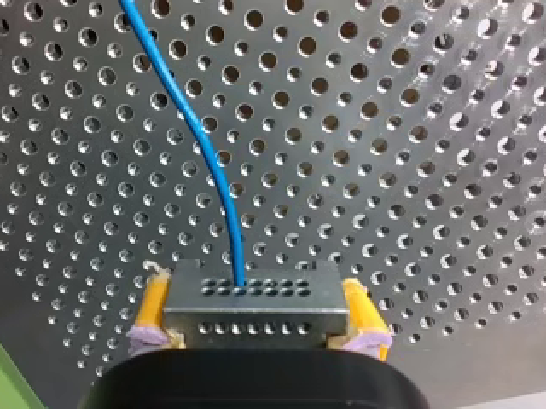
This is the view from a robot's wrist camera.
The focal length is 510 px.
pixel (482, 222) depth (centimeters)	29.1
the grey connector at (253, 314) camera range (centimeters)	11.4
distance from camera to pixel (355, 297) (centimeters)	12.6
the perforated tabletop at (439, 171) depth from viewpoint (centimeters)	27.6
estimated depth of pixel (437, 253) (centimeters)	29.8
the grey connector at (253, 314) → the perforated tabletop at (439, 171) length (centimeters)	19.1
pixel (482, 222) to pixel (340, 178) dist (centimeters)	8.3
3D distance between pixel (437, 253) and pixel (121, 101) (centimeters)	19.4
